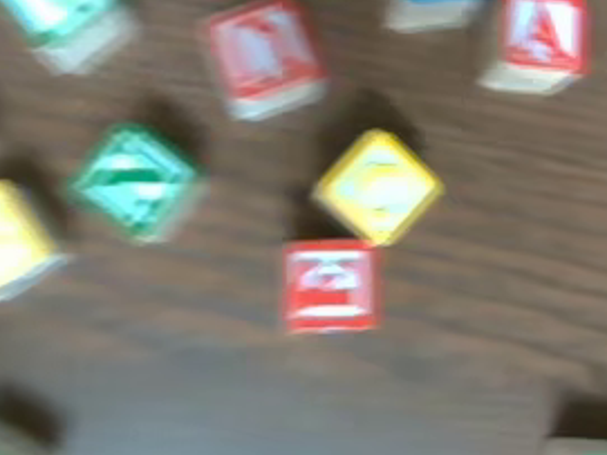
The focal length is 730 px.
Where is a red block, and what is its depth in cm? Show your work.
Position in the image: (325, 285)
Endpoints: (283, 286), (377, 286)
Size in the image = 377 − 283 = 94 px
Actual size ≈ 3.2 cm
Depth = focal length × actual size ÷ size in the image = 730 × 3.2 ÷ 94 = 24.9 cm
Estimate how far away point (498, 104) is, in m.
0.286
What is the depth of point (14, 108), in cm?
26.3
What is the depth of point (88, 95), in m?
0.267
